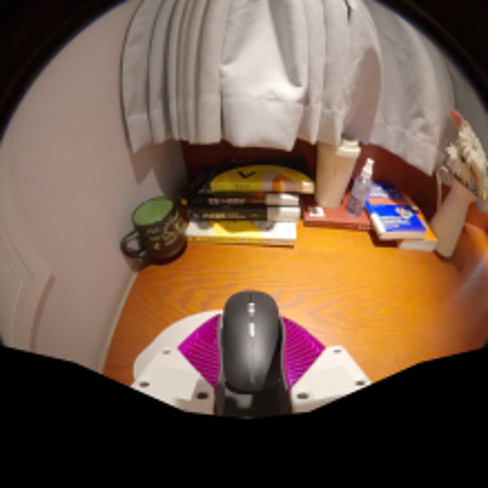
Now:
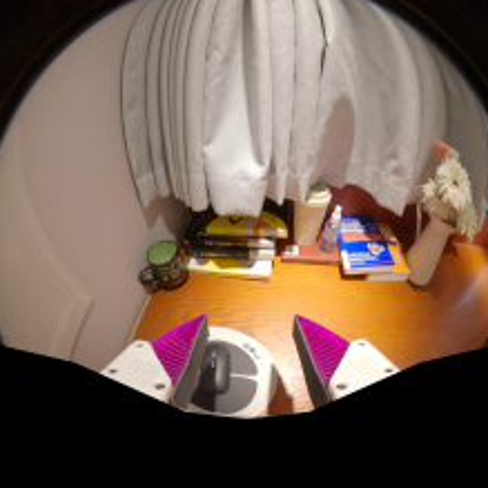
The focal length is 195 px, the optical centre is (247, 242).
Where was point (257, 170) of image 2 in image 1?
[292, 91]
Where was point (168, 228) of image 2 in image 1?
[160, 187]
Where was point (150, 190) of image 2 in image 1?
[142, 132]
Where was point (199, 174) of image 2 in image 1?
[214, 95]
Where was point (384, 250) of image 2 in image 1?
[413, 215]
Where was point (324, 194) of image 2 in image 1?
[354, 145]
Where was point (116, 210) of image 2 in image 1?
[97, 150]
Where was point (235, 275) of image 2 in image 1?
[250, 240]
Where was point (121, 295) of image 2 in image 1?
[96, 269]
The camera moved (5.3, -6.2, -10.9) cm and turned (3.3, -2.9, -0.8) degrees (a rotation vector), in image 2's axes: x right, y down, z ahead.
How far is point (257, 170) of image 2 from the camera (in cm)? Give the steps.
Same point in image 1: (292, 91)
Lens distortion: too large to triangulate
Depth: about 29.9 cm
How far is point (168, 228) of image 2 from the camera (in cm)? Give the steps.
Same point in image 1: (160, 187)
Lens distortion: too large to triangulate
Depth: about 52.8 cm
